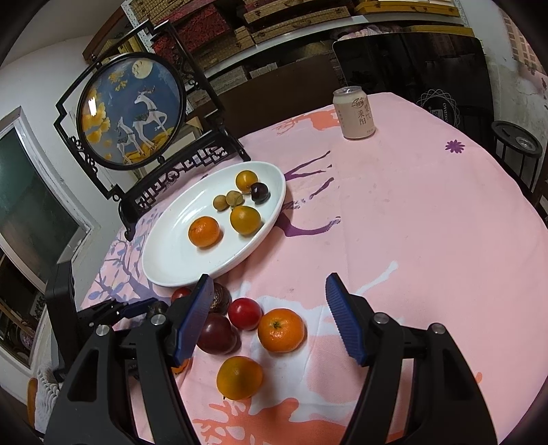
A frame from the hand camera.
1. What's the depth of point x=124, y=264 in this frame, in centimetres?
39.6
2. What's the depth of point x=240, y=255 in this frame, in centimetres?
20.9
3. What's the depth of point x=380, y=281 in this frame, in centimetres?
15.9
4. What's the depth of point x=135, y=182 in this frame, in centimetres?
135.7
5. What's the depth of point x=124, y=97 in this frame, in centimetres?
34.4
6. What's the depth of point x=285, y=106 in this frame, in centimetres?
101.2
